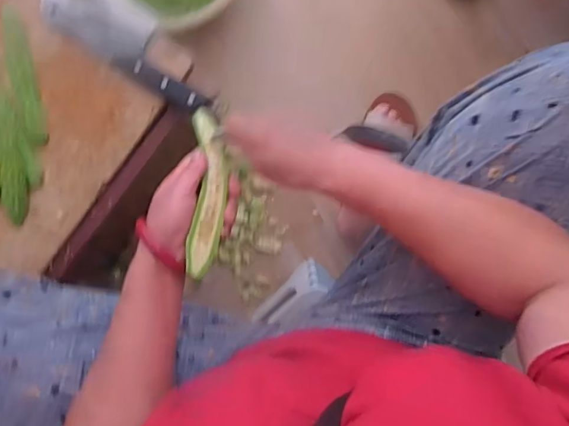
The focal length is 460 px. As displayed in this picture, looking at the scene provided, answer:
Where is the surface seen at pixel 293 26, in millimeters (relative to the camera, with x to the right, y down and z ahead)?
(13, -337, 813)

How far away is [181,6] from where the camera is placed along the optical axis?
0.725 metres

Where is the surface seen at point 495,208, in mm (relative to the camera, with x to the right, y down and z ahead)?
(167, -5, 391)

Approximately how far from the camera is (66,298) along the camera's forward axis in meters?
0.501

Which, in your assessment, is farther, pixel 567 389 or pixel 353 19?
pixel 353 19

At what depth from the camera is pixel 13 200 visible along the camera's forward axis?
555mm

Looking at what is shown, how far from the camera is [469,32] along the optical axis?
2.592 feet

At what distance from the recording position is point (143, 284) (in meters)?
0.425

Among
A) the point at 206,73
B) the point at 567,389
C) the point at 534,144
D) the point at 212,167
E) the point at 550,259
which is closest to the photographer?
the point at 567,389

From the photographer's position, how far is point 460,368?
34.0cm

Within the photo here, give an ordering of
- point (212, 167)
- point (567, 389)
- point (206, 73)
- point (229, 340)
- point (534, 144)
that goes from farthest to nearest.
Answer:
point (206, 73) > point (229, 340) > point (212, 167) > point (534, 144) > point (567, 389)

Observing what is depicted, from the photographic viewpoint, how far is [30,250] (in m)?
0.569

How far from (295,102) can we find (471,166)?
454mm

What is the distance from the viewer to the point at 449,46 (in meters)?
0.782

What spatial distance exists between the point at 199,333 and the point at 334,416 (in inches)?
10.83

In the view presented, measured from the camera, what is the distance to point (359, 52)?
2.666ft

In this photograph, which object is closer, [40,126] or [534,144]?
[534,144]

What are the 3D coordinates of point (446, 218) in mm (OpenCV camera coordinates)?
(130, 3, 395)

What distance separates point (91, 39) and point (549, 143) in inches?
20.34

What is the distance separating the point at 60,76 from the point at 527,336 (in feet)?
1.883

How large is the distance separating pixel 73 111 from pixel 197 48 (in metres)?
0.293

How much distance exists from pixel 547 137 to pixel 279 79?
517 millimetres

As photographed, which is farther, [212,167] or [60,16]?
[60,16]
